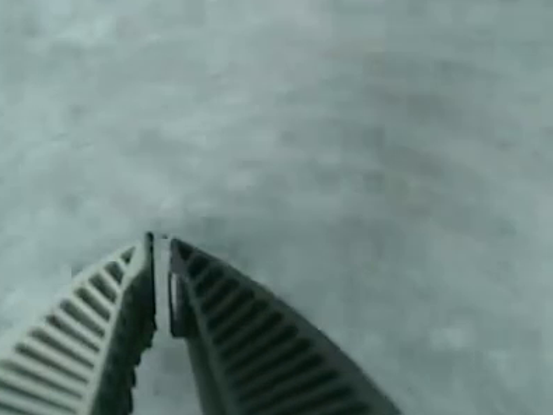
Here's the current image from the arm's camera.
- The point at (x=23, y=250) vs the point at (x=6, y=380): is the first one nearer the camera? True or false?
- False
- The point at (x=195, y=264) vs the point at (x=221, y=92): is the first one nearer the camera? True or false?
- True
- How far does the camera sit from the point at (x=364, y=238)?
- Roughly 0.165 m from the viewpoint.
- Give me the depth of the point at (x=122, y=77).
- It's roughly 0.156 m from the lens.
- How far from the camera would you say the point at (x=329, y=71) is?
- I'd estimate 0.168 m.
